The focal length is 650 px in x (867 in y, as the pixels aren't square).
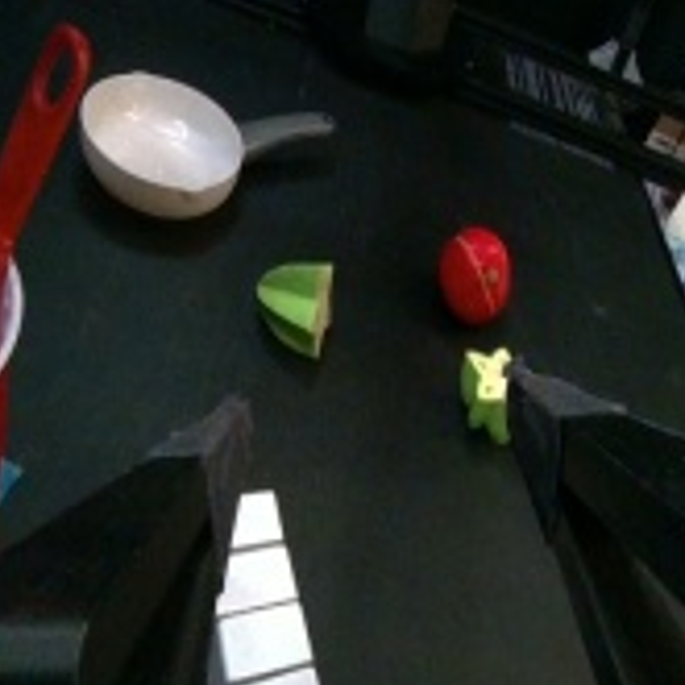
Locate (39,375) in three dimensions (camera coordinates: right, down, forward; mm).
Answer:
(-174, 14, 380)

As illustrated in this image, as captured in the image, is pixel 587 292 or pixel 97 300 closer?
pixel 97 300

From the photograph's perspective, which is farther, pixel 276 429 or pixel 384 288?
pixel 384 288

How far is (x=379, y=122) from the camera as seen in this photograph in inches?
25.81

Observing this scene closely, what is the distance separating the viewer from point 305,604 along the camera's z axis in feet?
1.143

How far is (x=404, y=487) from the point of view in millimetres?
409

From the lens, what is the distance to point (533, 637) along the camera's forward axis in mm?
374

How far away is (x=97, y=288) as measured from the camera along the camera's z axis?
43.3cm

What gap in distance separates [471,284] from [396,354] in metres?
0.070

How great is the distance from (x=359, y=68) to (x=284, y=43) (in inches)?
3.27

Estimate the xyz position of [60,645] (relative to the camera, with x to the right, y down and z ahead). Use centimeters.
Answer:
(-3.1, 2.5, 7.2)

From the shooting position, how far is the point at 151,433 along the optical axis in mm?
379

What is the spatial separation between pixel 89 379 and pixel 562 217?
1.521 feet

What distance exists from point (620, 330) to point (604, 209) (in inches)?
6.01

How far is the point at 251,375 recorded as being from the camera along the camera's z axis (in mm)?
427

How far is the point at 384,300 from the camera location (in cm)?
50.5

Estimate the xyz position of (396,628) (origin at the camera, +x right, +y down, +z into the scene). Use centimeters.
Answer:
(2.9, 11.6, 35.4)

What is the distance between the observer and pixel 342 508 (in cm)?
38.9

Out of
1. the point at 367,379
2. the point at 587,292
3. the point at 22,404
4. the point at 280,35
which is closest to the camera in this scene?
the point at 22,404

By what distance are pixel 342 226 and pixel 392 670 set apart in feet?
0.941

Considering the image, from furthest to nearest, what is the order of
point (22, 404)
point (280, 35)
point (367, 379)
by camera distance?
point (280, 35)
point (367, 379)
point (22, 404)

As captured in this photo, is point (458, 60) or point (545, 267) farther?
point (458, 60)

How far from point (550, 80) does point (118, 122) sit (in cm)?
56.6
